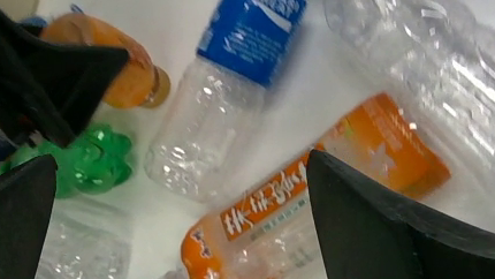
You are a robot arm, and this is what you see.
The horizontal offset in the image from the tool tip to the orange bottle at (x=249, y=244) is 4 cm right.
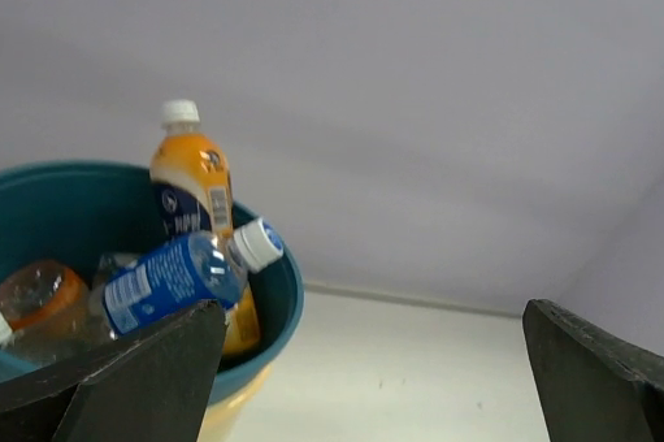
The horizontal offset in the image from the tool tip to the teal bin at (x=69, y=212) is 26 cm left.
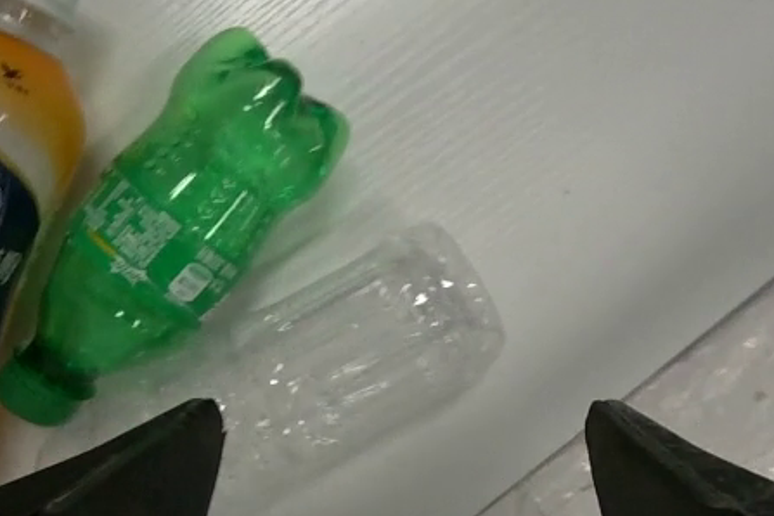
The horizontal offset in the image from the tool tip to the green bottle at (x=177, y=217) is 8 cm left.
